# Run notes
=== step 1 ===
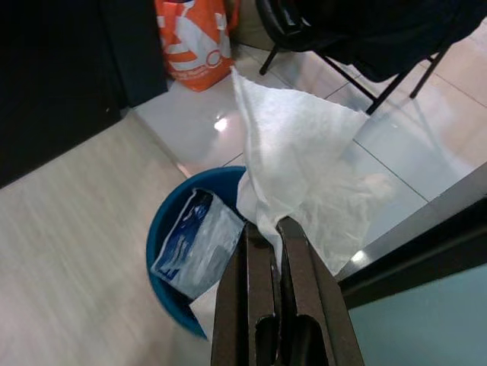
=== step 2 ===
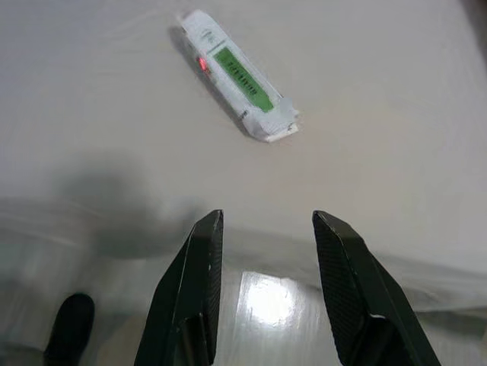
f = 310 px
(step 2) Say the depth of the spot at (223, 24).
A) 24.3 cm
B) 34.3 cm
B)
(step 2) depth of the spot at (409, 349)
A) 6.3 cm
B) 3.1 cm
A)
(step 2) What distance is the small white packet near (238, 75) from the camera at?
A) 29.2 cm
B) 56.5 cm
A)
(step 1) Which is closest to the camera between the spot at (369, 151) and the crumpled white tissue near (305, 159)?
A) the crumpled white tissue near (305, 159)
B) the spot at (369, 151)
A)
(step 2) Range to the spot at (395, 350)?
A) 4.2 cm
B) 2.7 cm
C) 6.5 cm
C)
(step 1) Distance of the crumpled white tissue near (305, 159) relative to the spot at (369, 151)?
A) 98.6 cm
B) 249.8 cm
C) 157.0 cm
A)
